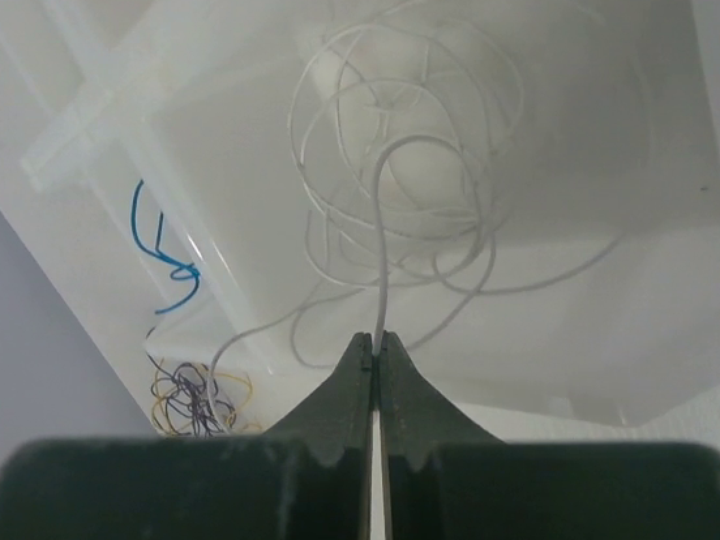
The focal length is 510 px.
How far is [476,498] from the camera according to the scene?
0.030m

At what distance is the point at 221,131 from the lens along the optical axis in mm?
201

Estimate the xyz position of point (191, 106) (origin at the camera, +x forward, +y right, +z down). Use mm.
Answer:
(190, -62, -60)

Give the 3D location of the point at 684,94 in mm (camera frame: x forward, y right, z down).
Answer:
(133, 87, -47)

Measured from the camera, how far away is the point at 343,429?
7.8 cm

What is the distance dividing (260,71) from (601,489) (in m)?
0.201

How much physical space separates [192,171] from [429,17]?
0.329 ft

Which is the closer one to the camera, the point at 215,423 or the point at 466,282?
the point at 466,282

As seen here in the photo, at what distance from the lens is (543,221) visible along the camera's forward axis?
0.186 m

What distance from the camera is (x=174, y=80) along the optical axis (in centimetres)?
18.3

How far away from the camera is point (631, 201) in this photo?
161mm

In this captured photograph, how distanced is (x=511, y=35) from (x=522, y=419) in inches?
7.10

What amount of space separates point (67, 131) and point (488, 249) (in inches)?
7.21

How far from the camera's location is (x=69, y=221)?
1.722 feet

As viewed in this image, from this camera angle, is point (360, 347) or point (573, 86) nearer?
point (360, 347)

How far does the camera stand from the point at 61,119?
0.215m

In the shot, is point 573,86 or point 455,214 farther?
point 455,214

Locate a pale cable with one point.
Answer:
[381,273]
